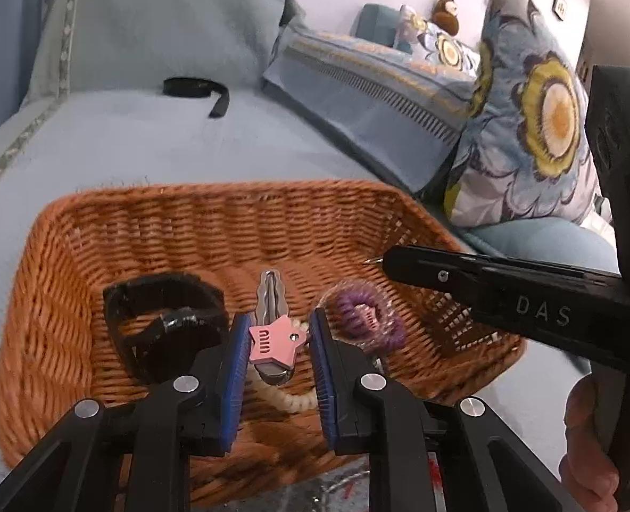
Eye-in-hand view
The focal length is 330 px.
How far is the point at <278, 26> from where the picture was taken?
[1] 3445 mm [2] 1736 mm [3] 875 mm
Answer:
[3]
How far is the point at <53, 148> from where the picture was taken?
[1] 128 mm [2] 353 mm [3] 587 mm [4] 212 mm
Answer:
[2]
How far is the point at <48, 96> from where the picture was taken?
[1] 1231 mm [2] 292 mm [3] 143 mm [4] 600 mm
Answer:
[4]
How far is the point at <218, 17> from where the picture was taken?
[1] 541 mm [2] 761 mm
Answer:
[2]
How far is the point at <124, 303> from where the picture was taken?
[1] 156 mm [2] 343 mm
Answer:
[1]
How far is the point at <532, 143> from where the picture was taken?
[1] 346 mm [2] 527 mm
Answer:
[1]
